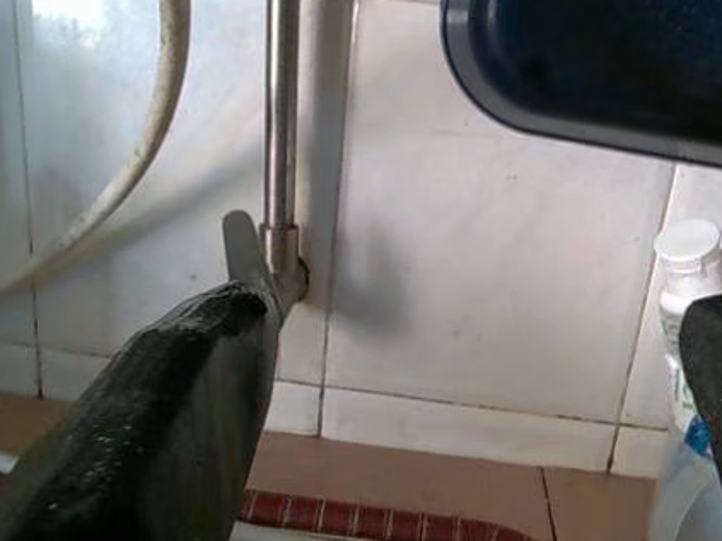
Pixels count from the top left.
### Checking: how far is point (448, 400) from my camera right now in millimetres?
441 mm

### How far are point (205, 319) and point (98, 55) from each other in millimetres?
378 mm

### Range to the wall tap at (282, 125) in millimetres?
371 mm

